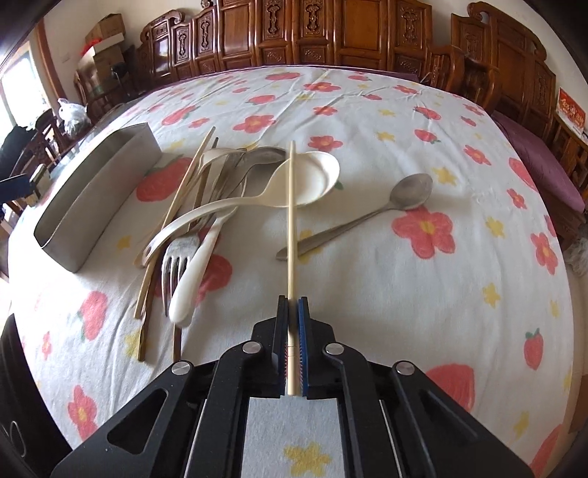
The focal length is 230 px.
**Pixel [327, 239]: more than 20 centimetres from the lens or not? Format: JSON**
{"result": false}

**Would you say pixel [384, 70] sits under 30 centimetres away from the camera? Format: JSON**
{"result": false}

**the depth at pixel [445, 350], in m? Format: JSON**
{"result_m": 0.106}

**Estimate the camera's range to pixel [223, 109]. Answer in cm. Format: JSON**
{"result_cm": 31.7}

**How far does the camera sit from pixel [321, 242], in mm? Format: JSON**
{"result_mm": 156}

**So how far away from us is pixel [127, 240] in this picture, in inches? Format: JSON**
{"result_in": 7.0}

